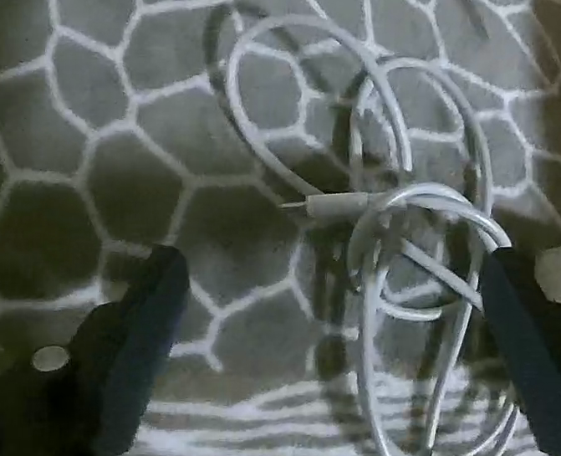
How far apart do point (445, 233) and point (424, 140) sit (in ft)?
0.100

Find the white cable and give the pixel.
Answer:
(407,220)

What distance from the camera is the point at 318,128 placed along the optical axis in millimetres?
152

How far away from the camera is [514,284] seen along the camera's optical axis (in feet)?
0.315

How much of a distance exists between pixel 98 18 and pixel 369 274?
4.37 inches

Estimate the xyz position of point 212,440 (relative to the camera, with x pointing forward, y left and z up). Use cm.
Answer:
(13.4, 1.9, -5.9)

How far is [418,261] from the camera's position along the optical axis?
0.147 m

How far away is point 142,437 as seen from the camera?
0.430ft

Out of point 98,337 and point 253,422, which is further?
point 253,422

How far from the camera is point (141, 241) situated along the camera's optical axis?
0.454 feet

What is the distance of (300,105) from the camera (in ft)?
0.498

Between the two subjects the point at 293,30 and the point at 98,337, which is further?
the point at 293,30

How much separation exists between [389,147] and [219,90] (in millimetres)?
54

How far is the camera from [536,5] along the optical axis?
0.578 feet

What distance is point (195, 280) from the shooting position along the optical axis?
140 mm

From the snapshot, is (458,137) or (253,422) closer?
(253,422)

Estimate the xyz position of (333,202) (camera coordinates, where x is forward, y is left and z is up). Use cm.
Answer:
(14.3, -1.5, 0.7)

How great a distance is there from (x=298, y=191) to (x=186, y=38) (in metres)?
0.057
